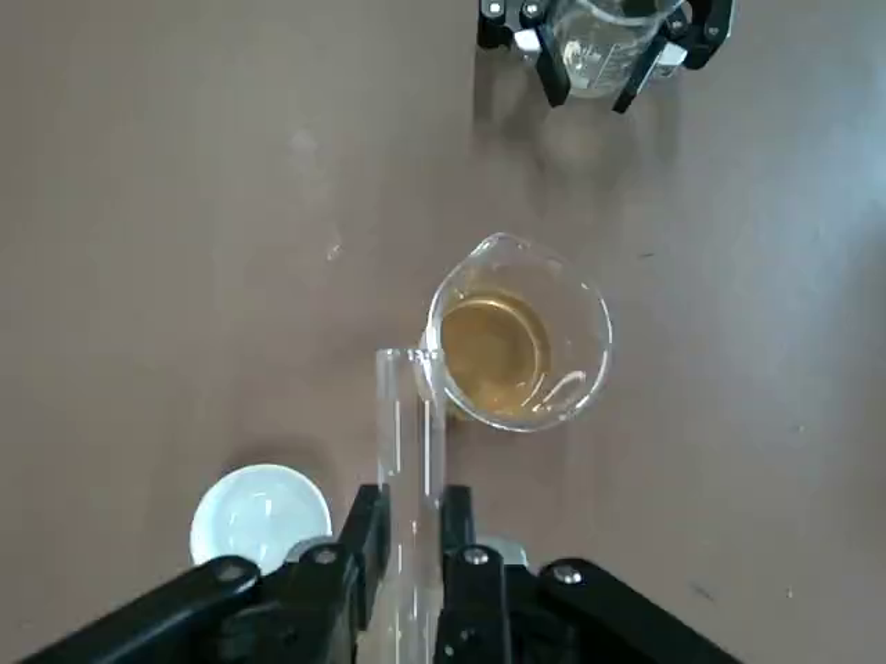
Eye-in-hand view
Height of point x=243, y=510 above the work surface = 2 centimetres.
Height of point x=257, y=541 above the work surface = 2 centimetres.
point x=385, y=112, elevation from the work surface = 0 centimetres.
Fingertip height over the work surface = 15 centimetres.
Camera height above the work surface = 31 centimetres.
